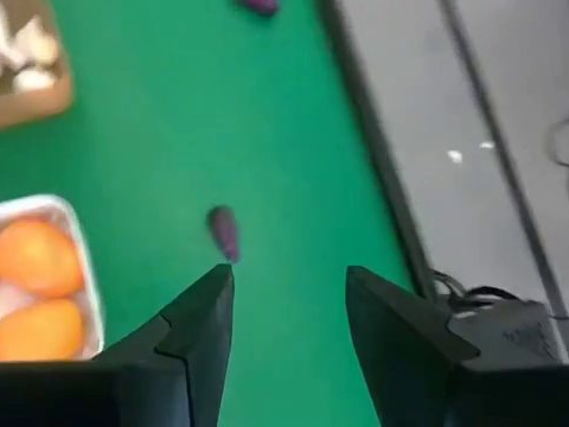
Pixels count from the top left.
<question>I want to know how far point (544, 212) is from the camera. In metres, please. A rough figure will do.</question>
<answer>Approx. 1.71 metres.</answer>
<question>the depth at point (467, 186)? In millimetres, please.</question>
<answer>Approx. 1598 millimetres.</answer>
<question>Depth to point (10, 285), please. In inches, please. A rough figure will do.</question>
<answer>Approx. 13 inches.</answer>
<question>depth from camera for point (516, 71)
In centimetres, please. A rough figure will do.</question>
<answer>Approx. 178 centimetres.</answer>
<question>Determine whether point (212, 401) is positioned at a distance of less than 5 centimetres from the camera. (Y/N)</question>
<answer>N.</answer>
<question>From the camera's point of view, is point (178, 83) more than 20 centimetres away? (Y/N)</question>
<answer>Y.</answer>
